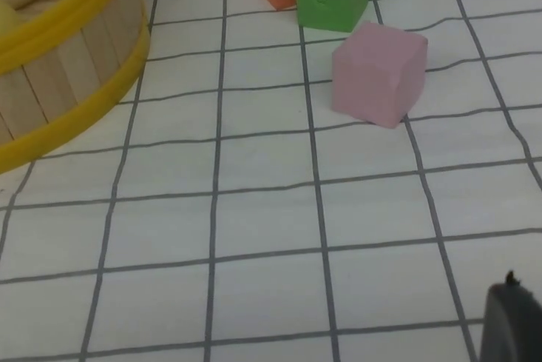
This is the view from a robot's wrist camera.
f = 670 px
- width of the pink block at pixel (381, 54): 5 centimeters
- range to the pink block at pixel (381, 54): 32 centimeters
